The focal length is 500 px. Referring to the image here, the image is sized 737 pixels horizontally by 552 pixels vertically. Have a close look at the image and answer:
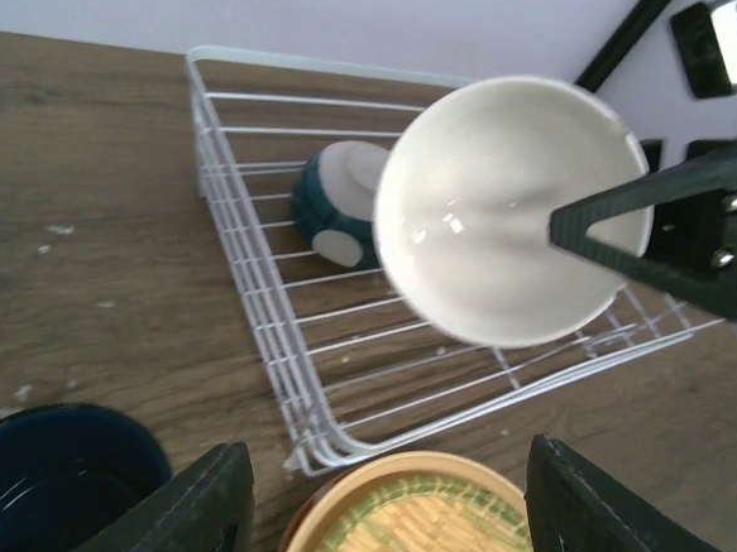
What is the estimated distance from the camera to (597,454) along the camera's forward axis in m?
0.422

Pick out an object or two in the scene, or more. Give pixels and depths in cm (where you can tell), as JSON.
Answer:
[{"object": "small teal-and-white dish", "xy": [339, 200], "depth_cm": 38.7}, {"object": "dark blue cup", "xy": [53, 488], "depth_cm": 26.2}, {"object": "plate", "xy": [414, 526], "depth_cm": 29.5}, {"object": "rack", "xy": [268, 298]}]

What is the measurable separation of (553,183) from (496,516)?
0.216 metres

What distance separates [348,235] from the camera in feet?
1.293

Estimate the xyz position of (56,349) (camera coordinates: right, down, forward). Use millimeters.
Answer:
(-195, 46, 313)

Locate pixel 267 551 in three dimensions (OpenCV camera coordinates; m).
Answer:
(-0.060, 0.162, 0.288)

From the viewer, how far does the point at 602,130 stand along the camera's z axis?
0.667 feet

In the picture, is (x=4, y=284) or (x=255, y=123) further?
(x=255, y=123)

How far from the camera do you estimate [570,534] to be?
72 mm

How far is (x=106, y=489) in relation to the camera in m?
0.271

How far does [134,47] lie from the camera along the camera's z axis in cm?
52.8

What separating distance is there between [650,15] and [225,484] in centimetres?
88.6

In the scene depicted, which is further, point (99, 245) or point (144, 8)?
point (144, 8)

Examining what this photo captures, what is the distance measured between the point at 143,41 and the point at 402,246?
453mm

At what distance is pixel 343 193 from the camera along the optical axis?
1.274ft

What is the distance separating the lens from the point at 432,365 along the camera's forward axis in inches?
16.30

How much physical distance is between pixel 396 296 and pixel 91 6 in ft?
1.307

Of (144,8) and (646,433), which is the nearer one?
(646,433)
